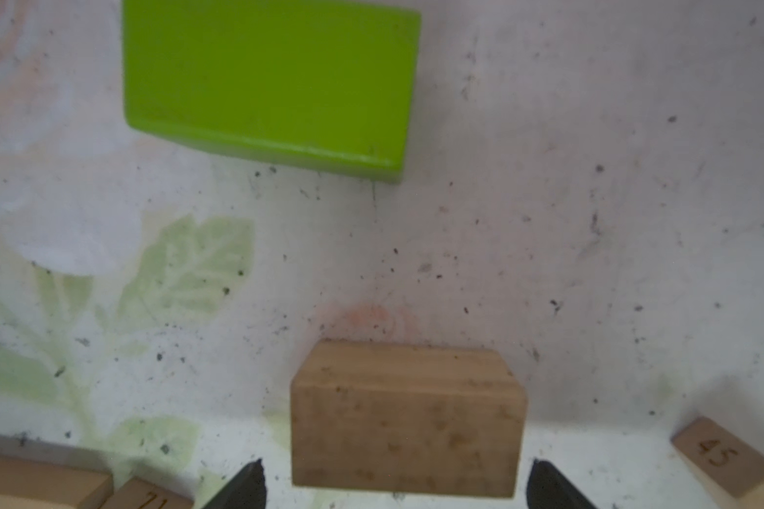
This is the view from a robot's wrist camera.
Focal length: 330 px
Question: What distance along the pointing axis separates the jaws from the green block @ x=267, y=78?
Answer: 0.7 in

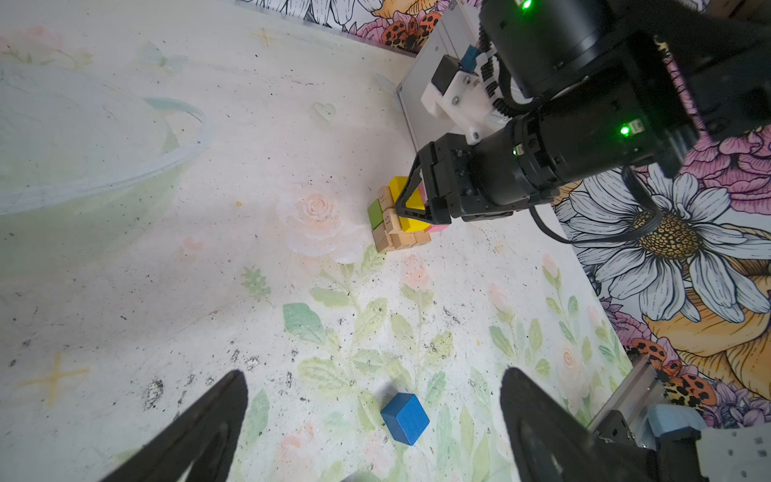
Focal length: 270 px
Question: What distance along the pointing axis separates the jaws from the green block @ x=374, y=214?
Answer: 10.5 in

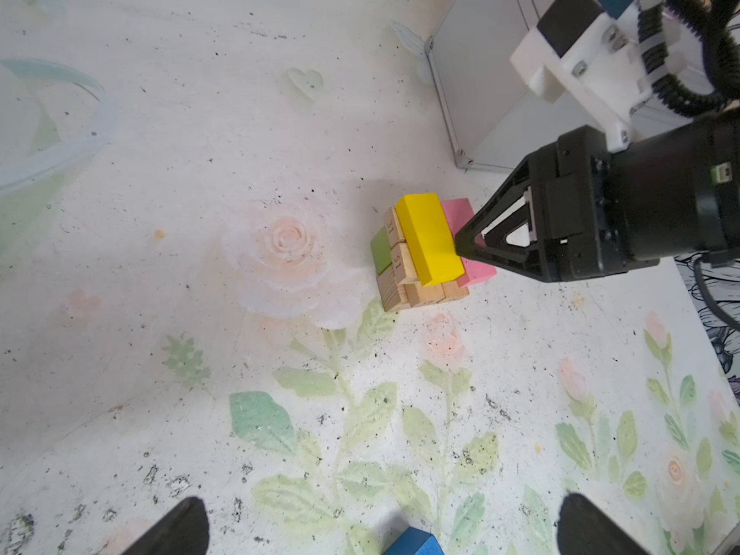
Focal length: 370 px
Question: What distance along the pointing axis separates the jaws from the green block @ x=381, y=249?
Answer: 9.2 in

